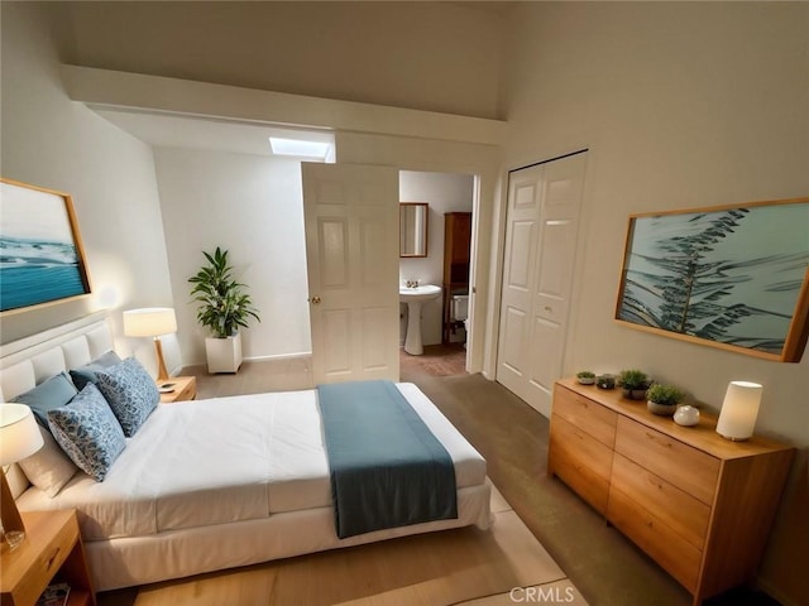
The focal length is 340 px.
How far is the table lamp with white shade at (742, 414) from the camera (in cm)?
134.8
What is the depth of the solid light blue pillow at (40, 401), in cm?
148.3
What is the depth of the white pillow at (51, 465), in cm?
136.7
